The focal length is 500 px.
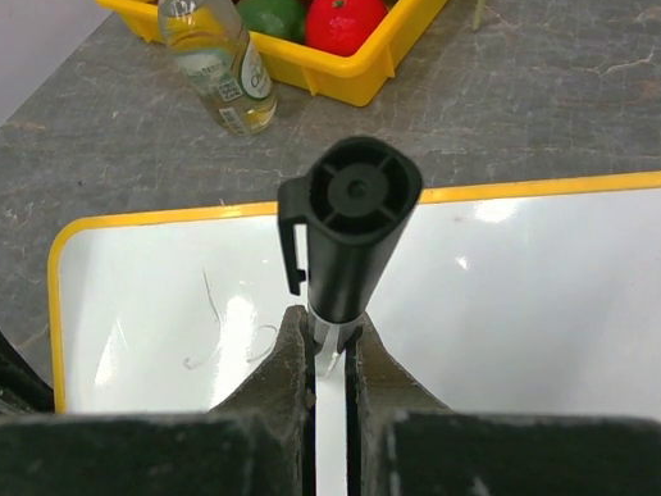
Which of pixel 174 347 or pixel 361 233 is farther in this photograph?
pixel 174 347

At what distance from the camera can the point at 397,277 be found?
0.583 feet

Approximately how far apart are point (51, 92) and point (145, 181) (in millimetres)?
231

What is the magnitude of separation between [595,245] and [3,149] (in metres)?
0.631

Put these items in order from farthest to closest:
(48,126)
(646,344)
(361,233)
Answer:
(48,126)
(646,344)
(361,233)

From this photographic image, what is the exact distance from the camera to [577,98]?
1.324 ft

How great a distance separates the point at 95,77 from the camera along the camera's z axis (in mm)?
599

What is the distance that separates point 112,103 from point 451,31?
372 millimetres

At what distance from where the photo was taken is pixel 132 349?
0.719ft

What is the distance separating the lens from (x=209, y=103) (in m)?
0.442

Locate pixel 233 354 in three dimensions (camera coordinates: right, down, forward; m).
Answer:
(-0.038, 0.042, 0.198)

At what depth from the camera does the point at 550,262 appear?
161 millimetres

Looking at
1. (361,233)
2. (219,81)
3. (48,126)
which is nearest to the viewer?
(361,233)

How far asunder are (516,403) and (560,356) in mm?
21

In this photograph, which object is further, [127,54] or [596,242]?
[127,54]

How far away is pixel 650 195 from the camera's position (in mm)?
148

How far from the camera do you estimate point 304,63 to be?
1.391ft

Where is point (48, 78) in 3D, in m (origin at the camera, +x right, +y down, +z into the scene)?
(-0.349, -0.209, 0.625)

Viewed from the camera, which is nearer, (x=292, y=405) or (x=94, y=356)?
(x=292, y=405)

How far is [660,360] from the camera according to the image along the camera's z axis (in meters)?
0.154

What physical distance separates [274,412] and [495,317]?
110mm

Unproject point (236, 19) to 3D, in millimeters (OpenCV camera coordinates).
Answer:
(-74, -180, 401)

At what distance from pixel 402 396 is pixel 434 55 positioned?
442 millimetres
